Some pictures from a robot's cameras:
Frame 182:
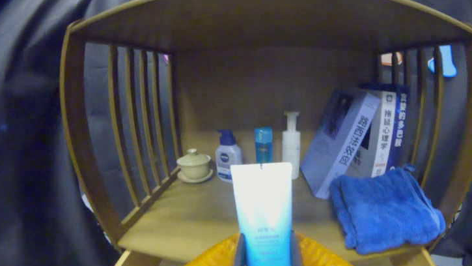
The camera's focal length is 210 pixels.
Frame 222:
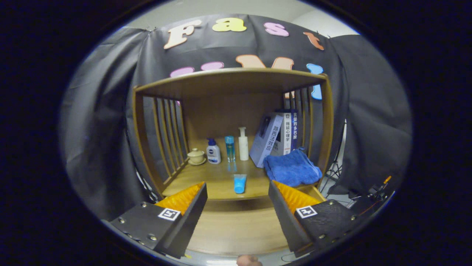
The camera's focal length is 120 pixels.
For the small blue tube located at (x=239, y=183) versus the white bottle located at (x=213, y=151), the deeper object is the white bottle.
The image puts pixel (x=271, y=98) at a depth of 591 millimeters.
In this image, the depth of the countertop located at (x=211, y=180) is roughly 415 millimeters.
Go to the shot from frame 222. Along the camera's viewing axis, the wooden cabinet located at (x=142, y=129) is 260 millimeters out.
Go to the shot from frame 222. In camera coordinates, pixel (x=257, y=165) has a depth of 482 millimeters.
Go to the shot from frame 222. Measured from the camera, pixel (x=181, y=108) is 546 millimeters away.
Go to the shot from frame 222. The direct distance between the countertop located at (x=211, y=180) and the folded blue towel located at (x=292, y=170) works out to 286 millimeters.
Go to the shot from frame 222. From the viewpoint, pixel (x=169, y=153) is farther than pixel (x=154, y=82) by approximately 188 millimeters.
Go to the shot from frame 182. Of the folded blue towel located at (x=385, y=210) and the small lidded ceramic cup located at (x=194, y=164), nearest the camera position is the folded blue towel.
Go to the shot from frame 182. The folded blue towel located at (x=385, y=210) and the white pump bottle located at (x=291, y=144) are 276 millimeters apart.
